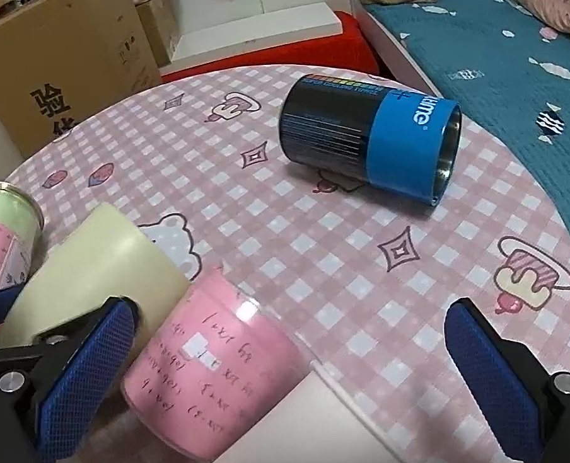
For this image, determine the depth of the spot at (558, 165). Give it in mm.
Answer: 589 mm
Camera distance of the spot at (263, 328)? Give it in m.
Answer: 0.137 m
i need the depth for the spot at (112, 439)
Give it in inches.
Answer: 6.9 in
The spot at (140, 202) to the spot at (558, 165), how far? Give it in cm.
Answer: 69.7 cm
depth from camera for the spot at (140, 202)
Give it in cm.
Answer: 30.0 cm
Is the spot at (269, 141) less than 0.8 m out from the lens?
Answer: yes
